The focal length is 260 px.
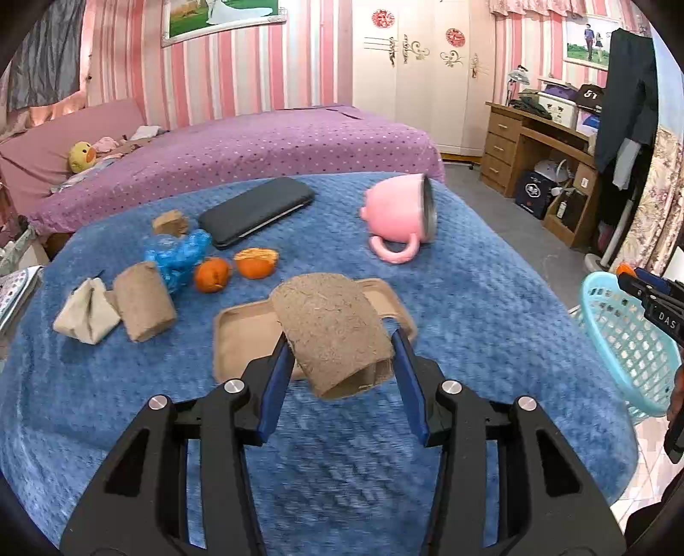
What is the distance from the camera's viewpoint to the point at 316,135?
890 mm

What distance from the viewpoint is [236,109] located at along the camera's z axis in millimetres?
2214

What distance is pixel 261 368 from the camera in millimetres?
86

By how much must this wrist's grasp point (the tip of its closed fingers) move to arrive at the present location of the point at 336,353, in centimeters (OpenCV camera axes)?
(-0.2, -0.4, -3.3)

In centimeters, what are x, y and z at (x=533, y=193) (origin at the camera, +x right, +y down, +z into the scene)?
(142.8, -58.7, 152.8)

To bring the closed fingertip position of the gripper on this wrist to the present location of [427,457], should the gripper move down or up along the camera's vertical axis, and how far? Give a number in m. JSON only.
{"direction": "down", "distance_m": 0.075}

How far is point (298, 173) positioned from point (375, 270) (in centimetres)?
77.5

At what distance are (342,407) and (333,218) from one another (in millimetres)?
237

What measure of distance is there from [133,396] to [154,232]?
0.630 feet

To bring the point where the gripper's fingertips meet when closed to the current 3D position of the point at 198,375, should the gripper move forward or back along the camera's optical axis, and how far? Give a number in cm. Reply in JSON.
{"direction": "forward", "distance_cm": 3.1}

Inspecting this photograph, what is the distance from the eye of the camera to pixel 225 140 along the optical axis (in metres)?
0.939

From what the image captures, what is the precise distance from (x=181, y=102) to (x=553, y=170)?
3478mm

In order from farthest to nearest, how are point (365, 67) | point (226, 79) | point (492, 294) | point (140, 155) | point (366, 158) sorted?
point (226, 79), point (365, 67), point (140, 155), point (366, 158), point (492, 294)

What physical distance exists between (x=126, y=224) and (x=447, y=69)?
2.748m

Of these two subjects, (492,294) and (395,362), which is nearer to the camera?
(395,362)

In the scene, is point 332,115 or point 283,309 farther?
point 332,115

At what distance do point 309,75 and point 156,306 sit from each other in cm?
287.6

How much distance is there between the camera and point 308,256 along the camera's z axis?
0.268 m

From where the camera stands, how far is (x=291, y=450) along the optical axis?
0.127 metres

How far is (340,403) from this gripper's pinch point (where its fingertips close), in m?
0.053

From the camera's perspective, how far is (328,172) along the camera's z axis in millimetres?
933

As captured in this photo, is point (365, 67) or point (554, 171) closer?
point (554, 171)

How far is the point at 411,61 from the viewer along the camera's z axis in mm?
1748

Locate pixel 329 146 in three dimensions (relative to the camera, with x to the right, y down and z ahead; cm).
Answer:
(-4.5, -45.0, 87.5)

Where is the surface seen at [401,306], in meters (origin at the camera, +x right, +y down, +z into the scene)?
(0.048, 0.027, 0.207)

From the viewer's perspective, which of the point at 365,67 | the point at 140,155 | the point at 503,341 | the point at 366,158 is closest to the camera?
the point at 503,341

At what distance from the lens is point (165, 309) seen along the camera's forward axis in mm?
176
